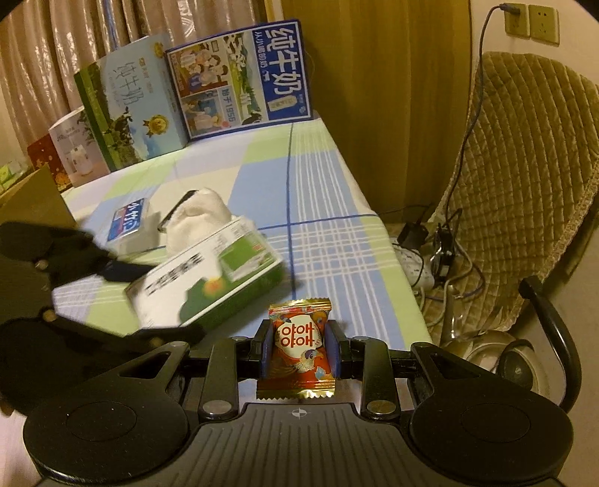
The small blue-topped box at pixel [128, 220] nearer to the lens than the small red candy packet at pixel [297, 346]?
No
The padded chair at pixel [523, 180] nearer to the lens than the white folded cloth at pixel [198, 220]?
No
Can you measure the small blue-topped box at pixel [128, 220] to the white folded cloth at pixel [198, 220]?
About 11.8 cm
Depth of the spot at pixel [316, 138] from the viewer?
About 46.1 cm
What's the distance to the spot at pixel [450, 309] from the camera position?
About 38.7 cm
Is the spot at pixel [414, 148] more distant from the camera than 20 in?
Yes
